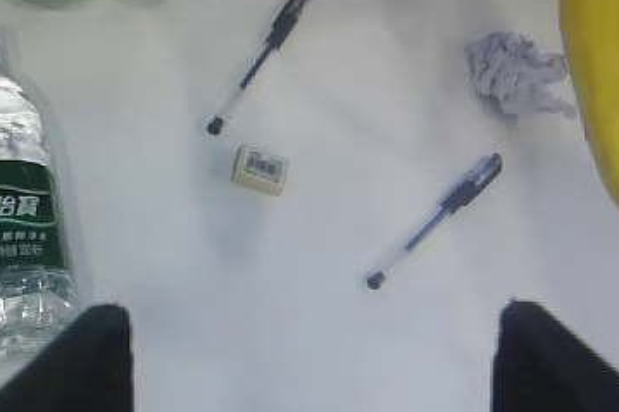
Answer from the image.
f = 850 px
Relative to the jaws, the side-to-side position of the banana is 0.113 metres right.
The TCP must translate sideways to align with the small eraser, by 0.028 metres left.
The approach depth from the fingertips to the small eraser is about 0.366 metres.
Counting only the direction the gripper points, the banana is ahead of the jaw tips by 0.210 metres.
